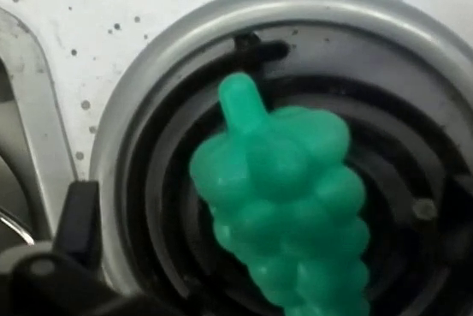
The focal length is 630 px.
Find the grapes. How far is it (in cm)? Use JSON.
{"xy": [287, 208], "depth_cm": 17.4}
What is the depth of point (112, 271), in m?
0.220
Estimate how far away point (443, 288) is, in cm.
19.0
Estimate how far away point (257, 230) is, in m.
0.175
